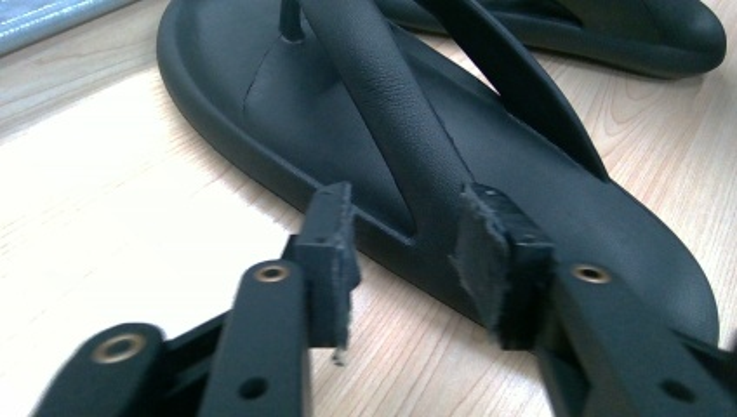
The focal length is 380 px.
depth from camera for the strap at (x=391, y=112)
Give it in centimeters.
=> Estimated at 13.1 cm.
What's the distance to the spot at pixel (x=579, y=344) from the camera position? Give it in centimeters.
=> Maybe 6.1 cm.
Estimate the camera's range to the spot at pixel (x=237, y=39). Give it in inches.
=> About 7.1 in from the camera.
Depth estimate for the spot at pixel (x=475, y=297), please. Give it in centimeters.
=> 9.1 cm.
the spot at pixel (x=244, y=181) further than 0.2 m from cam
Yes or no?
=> No.
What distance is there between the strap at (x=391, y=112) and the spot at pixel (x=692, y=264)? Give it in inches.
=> It comes to 5.9 in.
